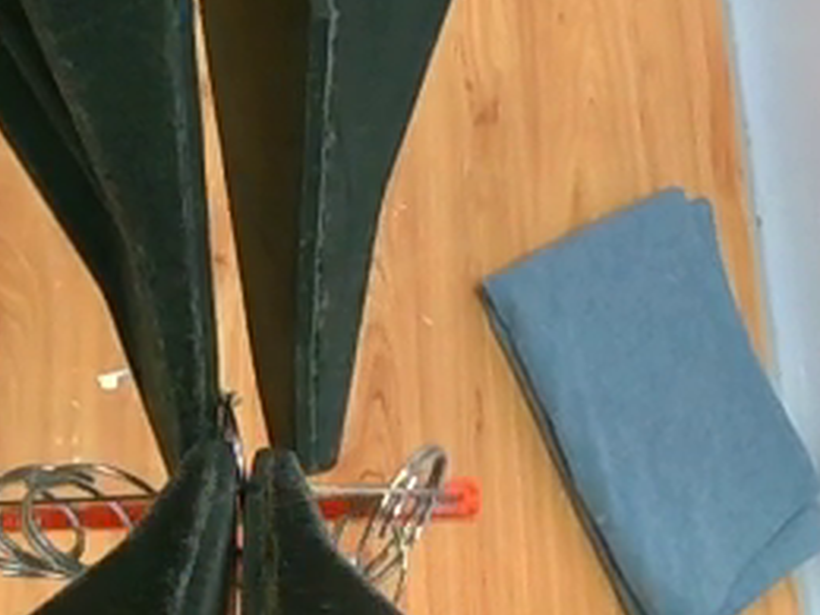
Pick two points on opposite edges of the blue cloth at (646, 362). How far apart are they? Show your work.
Physical size ≈ 23.4 cm
Edge pixels: (585, 231), (755, 597)
Apparent size = √((755 − 585)² + (597 − 231)²) = 404 px
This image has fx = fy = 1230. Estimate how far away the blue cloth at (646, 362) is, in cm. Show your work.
Depth = focal length × physical size / apparent size = 1230 × 23.4 / 404 = 71.2 cm
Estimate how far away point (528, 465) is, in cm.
67.1
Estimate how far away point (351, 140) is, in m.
0.132
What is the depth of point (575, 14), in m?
0.800
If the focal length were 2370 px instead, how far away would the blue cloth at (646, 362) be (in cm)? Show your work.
Depth = focal length × physical size / apparent size = 2370 × 23.4 / 404 = 137.3 cm
